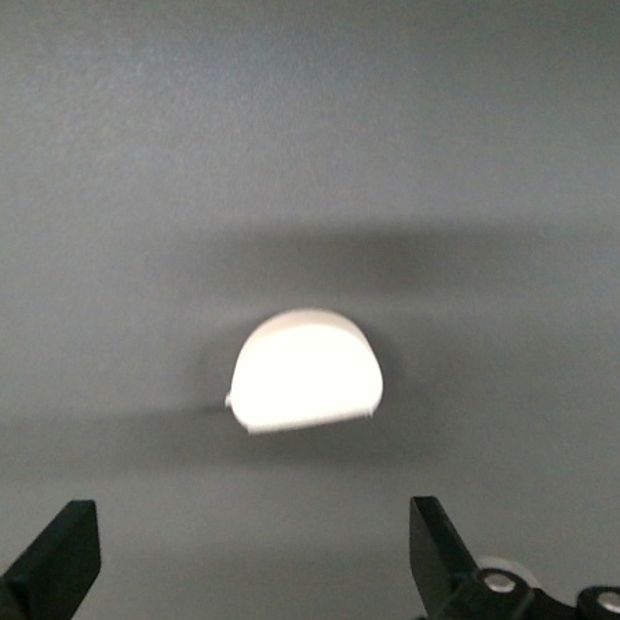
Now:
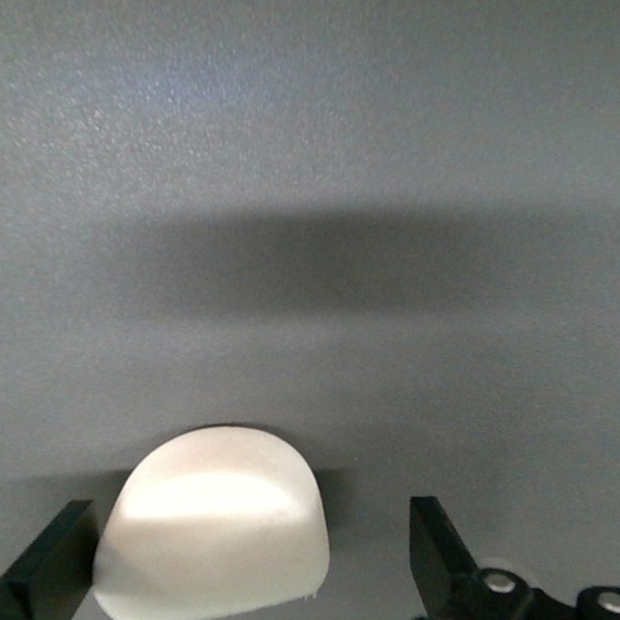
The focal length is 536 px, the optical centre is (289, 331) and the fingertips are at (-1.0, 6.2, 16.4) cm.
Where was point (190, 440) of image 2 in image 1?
[290, 316]
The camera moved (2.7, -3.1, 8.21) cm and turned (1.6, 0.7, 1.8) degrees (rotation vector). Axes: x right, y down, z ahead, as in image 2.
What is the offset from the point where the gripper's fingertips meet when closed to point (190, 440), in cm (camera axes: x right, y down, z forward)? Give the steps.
Match in image 1: (290, 316)
Lens distortion: small
Without the rotation = (290, 316) rotated by (-1.6, -0.7, -1.8) degrees = (283, 331)
Parallax in y = 331 − 440 = -109 px
Pixels from centre = 331 − 331 = 0 px
Depth = (focal length × move down − pixels from centre × move ahead) / parallax = (536 × (-3.1) − 0 × 8.21) / (-109) = (-1661.6 − 0) / (-109) = -1661.6 / (-109) = 15.2 cm
Right of the camera = (x − centre x) × depth / focal length = (190 − 289) × 15.2 / 536 = -2.8 cm
Down from the camera = (y − centre y) × depth / focal length = (440 − 331) × 15.2 / 536 = 3.1 cm
From the fingertips = (right, down, depth) − fingertips = (-2.8, 3.1, 15.2) − (-1.0, 6.2, 16.4) = (-1.8, -3.1, -1.2) cm
Between the fingers? no
